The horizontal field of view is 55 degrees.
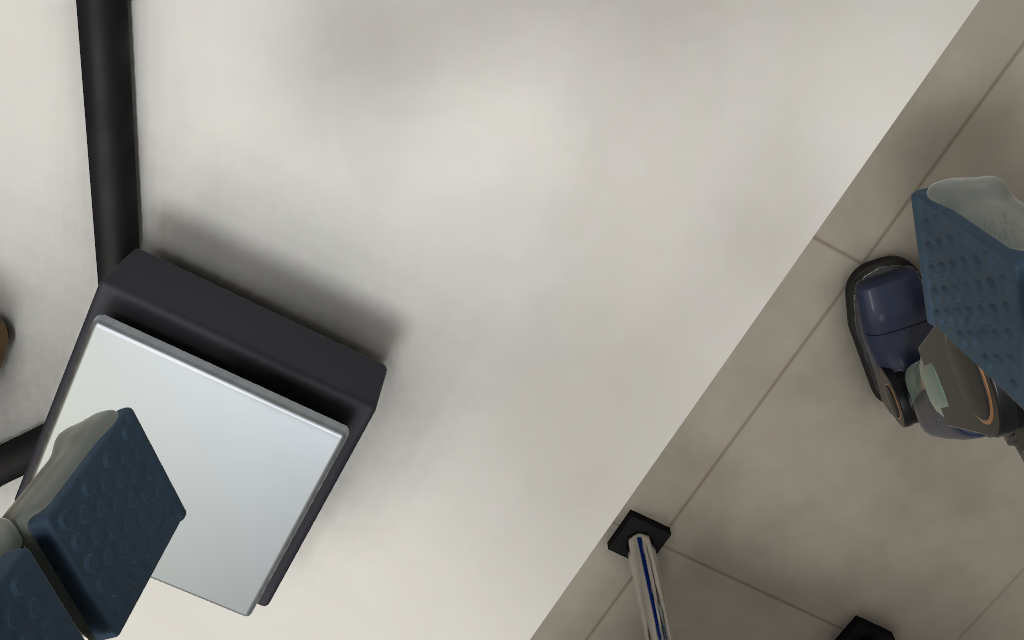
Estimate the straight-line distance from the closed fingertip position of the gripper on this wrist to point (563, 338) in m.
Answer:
0.170

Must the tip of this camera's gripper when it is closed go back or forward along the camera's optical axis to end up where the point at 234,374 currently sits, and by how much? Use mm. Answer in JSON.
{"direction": "forward", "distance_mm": 116}

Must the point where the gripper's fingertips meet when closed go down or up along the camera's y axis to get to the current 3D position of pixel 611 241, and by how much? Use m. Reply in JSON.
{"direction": "up", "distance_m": 0.034}

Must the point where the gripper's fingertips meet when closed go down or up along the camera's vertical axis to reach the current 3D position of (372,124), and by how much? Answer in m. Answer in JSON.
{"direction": "up", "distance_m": 0.070}

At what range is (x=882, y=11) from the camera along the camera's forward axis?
29.5cm

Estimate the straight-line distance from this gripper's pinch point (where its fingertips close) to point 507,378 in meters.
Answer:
0.176

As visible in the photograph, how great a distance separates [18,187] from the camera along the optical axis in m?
0.321

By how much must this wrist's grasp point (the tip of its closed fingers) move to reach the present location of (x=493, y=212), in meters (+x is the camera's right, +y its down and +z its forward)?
(-0.008, -0.043, 0.151)

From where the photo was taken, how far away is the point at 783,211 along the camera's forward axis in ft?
1.054

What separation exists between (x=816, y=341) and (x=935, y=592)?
16.84 inches

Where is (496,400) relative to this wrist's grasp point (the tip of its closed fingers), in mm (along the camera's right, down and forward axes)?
(-7, 22, 179)

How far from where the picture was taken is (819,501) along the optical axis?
126.3 centimetres

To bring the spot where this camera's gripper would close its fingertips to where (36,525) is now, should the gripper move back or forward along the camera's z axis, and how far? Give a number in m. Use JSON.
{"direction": "back", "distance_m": 0.027}

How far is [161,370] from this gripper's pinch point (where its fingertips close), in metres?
0.152

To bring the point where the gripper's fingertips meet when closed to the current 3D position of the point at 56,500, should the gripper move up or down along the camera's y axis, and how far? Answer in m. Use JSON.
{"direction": "down", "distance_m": 0.020}

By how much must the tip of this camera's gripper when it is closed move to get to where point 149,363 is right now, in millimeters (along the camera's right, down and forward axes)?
(-107, 5, 110)

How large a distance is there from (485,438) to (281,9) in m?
0.163

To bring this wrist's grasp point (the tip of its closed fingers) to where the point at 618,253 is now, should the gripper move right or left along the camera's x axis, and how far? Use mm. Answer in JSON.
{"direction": "right", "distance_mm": 34}

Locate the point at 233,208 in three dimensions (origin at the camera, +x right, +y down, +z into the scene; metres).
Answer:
(-0.092, -0.037, 0.323)

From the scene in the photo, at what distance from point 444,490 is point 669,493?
3.073 ft
